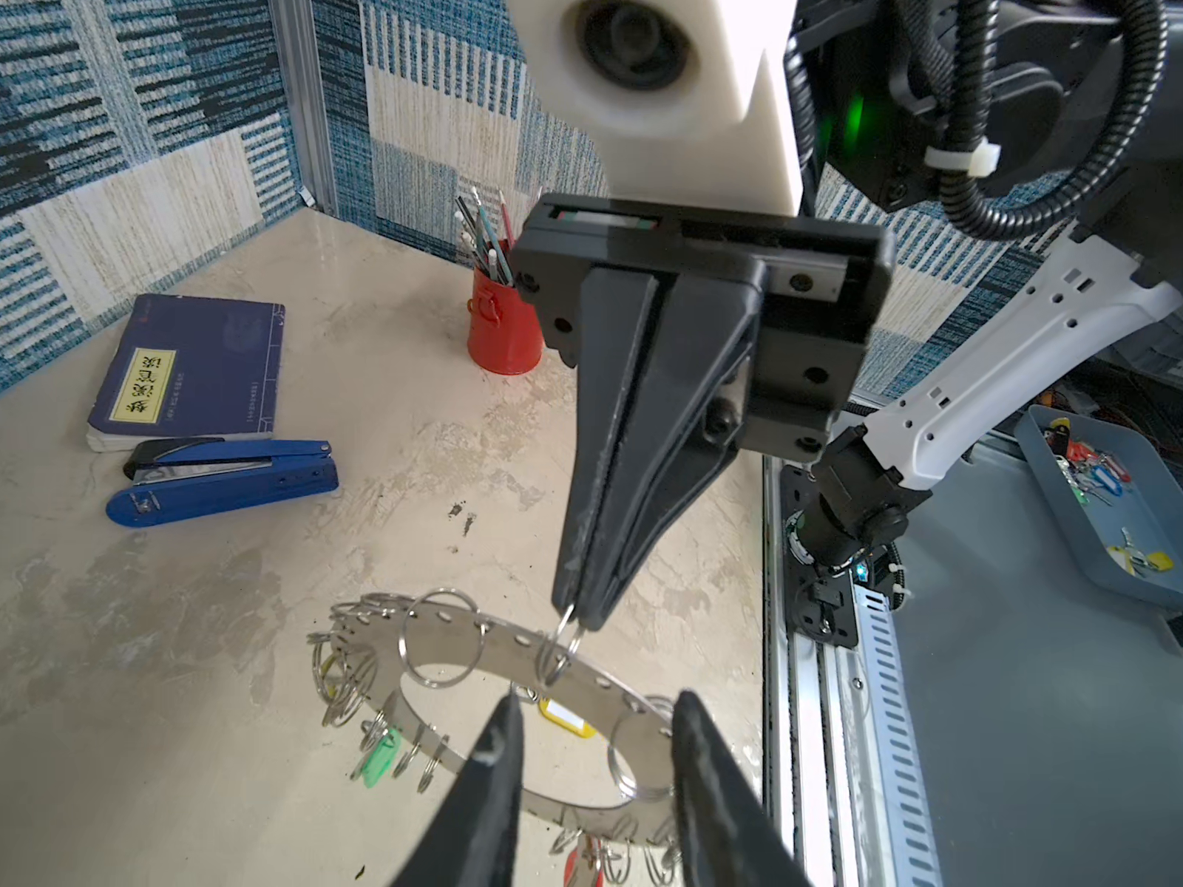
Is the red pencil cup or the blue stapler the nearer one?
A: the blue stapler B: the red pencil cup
A
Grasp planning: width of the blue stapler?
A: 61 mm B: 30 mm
A
